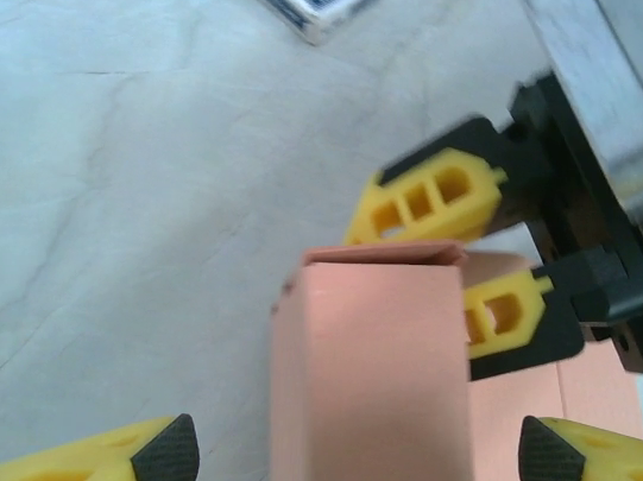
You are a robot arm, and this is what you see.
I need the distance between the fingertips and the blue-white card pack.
~10 inches.
